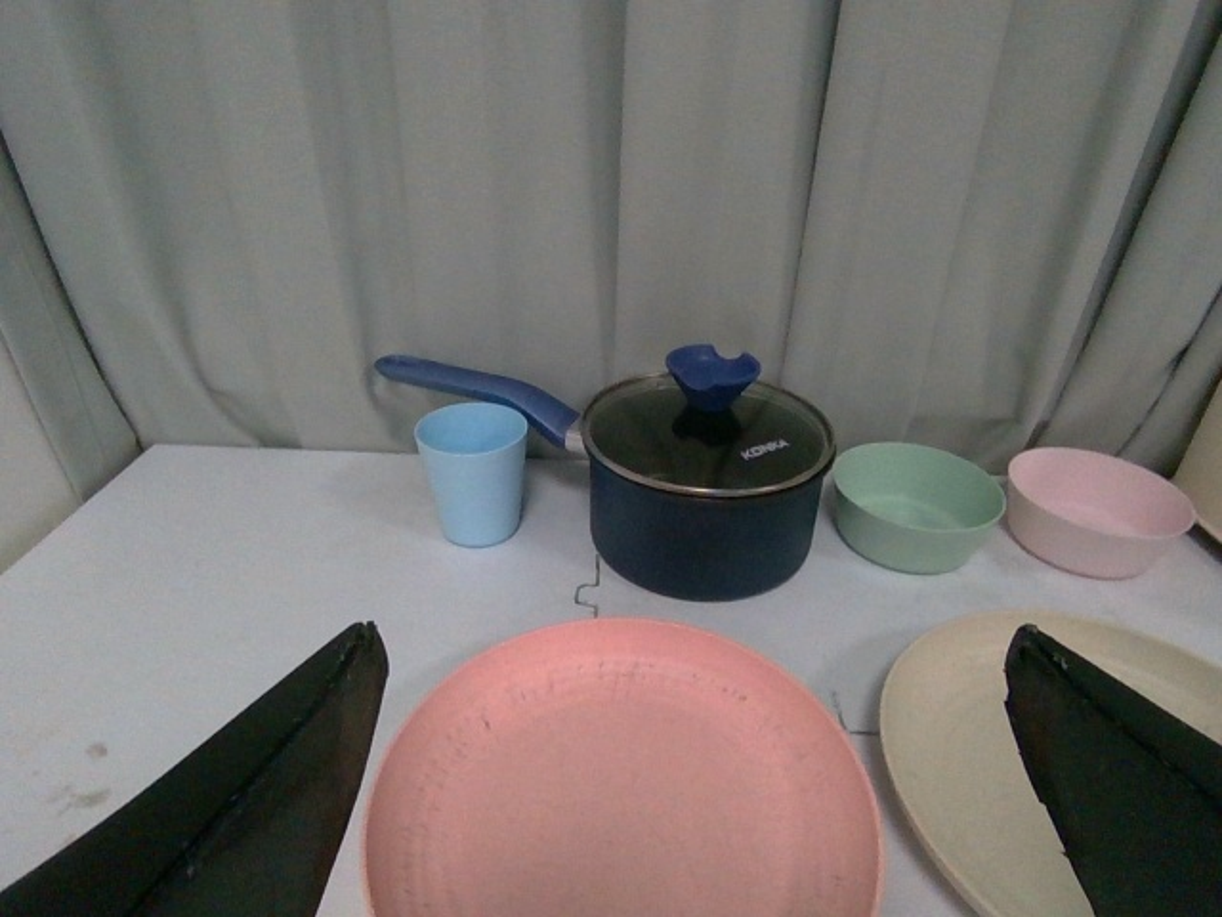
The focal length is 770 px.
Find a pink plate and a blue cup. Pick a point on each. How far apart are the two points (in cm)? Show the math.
Pink plate: pixel (613, 765), depth ≈ 38.8 cm
Blue cup: pixel (455, 467), depth ≈ 50.2 cm
Gap in the image plane ≈ 18.4 cm
Depth gap = 50.2 − 38.8 = 11.4 cm
Total distance = √(gap in the image plane² + depth gap²) = √(18.4² + 11.4²) = 21.6 cm
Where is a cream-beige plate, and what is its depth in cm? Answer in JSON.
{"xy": [948, 677], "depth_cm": 43.3}
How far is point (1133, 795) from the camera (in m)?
0.078
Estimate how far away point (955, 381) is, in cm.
59.1
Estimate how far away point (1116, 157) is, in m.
0.476
